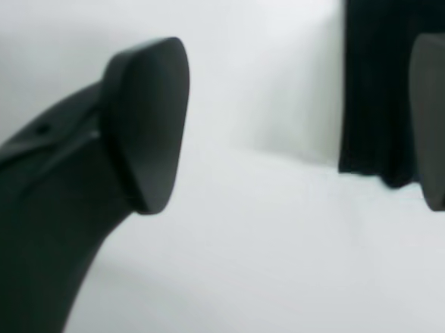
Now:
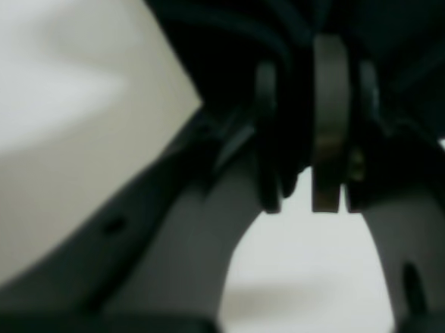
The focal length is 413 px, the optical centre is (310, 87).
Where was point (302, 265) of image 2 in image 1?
out of view
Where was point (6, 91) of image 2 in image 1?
[216, 190]
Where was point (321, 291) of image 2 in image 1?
out of view
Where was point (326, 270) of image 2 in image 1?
out of view
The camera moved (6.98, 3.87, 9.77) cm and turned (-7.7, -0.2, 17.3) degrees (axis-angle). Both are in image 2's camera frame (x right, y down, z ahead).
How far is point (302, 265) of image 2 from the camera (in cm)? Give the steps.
Same point in image 1: out of view, so can't triangulate
Depth ≈ 13.8 cm
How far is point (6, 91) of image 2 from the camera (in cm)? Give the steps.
Same point in image 1: (216, 190)
Lens distortion: small
With the camera's turn undone = (216, 190) rotated by (7.7, 0.2, -17.3) degrees = (246, 156)
Disparity in x = 246 − 6 = 240 px
Pixels from centre = 246 − 310 = -64 px
Depth = (focal length × move right − pixels from centre × move ahead) / disparity = (413 × 6.98 − (-64) × 9.77) / 240 = (2882.74 − (-625.28)) / 240 = 3508.02 / 240 = 14.6 cm
